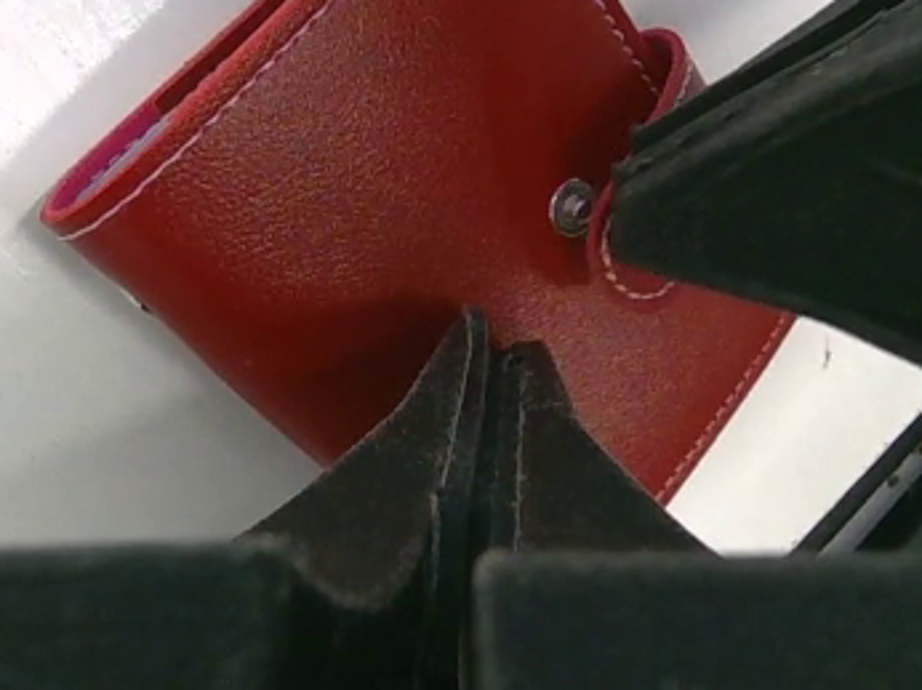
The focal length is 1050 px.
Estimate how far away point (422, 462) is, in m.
0.097
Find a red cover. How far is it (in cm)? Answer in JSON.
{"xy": [347, 169], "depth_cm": 13.3}
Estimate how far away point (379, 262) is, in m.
0.138
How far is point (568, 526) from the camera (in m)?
0.081
